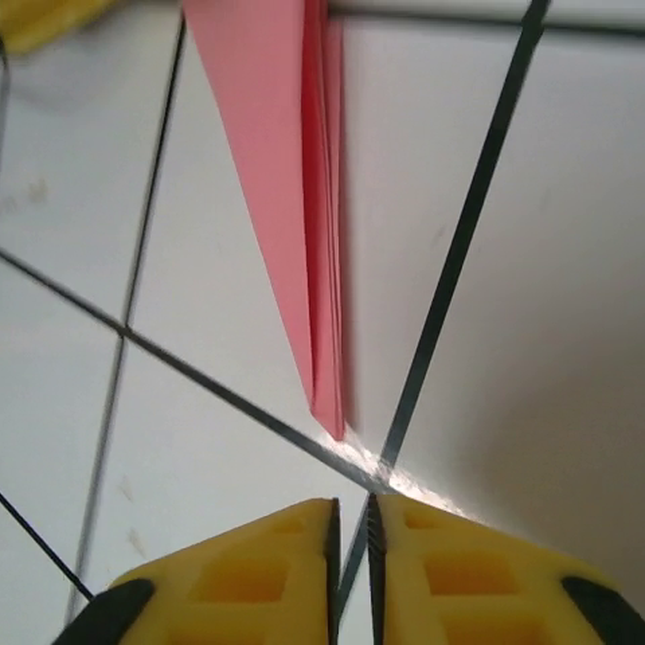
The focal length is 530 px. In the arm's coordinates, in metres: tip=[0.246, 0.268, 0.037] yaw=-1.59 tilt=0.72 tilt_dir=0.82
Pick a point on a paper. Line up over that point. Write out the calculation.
Paper: at (270, 53)
Where the gripper would land: (422, 484)
Error right in the picture: about -0.022 m
Error up in the picture: about 0.092 m
Picture right, in the arm's axes = (cos(yaw), sin(yaw)) = (cos(-1.59), sin(-1.59)) = (-0.019, -1.000)
Picture up, in the arm's axes = (-sin(yaw), cos(yaw)) = (1.000, -0.019)
Move = error right * picture right + error up * picture up = -0.022 * (-0.019, -1.000) + 0.092 * (1.000, -0.019) = (0.092, 0.020) m
Goal = tip + move = (0.246, 0.268) + (0.092, 0.020) = (0.338, 0.288) m
Distance to move = sqrt(0.092^2 + 0.020^2) = 0.094 m
Lined up to begin with (within 0.02 m)? 0.094 >= 0.02, so no
